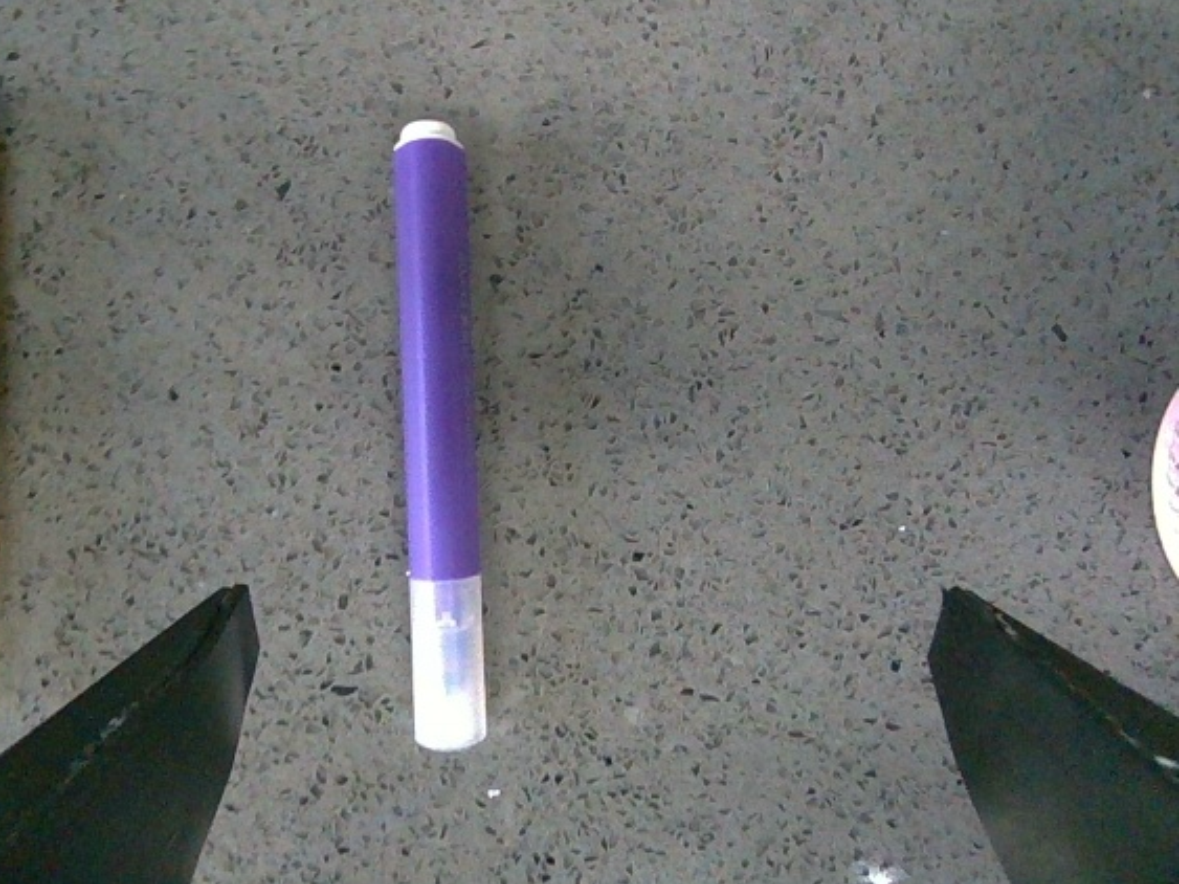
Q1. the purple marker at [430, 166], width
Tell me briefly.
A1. That'd be about 0.6 inches.

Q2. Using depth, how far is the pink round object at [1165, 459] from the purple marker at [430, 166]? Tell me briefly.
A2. Just about 7.2 inches.

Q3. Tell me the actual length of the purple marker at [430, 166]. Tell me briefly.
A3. Probably 5.1 inches.

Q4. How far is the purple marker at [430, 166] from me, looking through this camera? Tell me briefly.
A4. 6.9 inches.

